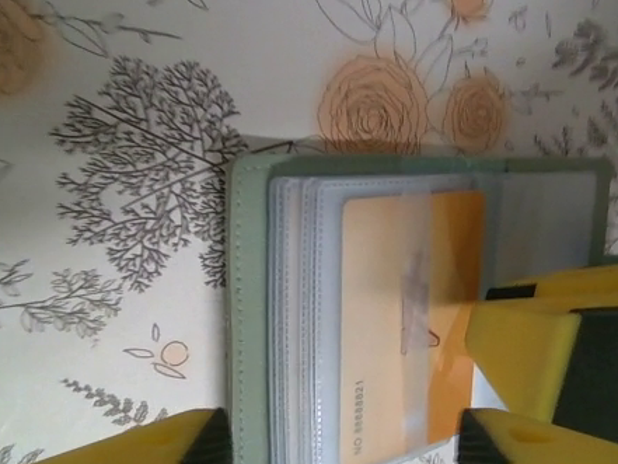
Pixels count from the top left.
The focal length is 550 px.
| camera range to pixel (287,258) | 5.9 inches. |
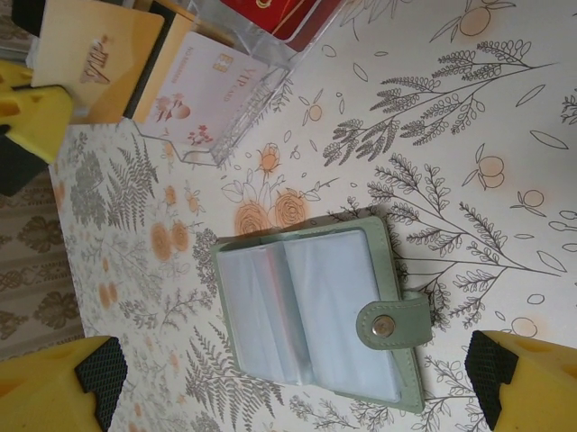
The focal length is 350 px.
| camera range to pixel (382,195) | 7.2 inches. |
